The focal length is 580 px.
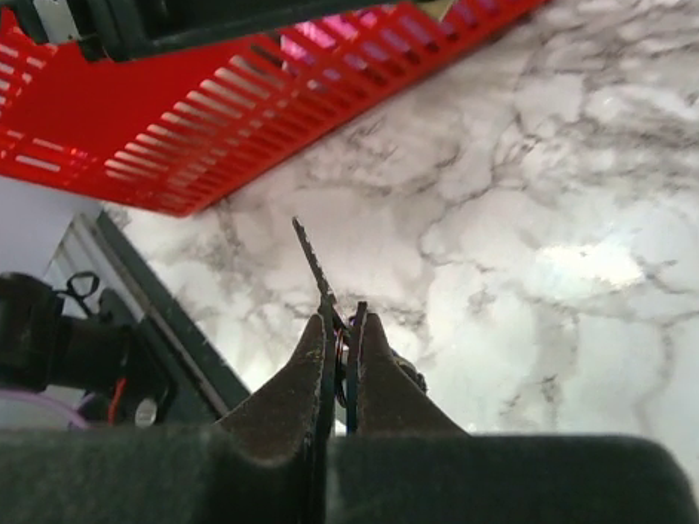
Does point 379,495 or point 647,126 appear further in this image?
point 647,126

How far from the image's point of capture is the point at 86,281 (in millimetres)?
660

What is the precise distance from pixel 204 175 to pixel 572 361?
323 millimetres

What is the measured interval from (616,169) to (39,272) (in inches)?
28.73

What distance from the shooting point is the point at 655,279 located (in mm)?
252

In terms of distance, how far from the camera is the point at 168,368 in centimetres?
50.3

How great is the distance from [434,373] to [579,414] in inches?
3.29

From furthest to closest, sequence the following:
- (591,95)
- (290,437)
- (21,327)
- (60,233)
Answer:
1. (60,233)
2. (21,327)
3. (591,95)
4. (290,437)

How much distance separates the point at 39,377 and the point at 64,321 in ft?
0.179

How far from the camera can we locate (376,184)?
39.5cm

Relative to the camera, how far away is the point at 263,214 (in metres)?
0.476

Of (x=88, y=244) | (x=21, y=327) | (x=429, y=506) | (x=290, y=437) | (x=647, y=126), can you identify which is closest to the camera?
(x=429, y=506)

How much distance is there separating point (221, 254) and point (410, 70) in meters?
0.228

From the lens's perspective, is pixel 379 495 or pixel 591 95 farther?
pixel 591 95

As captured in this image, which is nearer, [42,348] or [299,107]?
[299,107]

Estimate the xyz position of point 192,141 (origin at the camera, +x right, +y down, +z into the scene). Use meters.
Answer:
(-0.114, -0.087, 0.426)

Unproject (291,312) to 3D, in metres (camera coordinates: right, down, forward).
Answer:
(-0.041, 0.036, 0.416)

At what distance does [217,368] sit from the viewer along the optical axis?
18.01 inches

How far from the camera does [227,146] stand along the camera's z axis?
436 mm

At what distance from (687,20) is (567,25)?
6.6 cm

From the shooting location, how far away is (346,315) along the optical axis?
14.81 inches

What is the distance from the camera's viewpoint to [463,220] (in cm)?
33.4

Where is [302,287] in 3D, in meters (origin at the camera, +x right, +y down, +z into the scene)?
(-0.033, 0.018, 0.417)
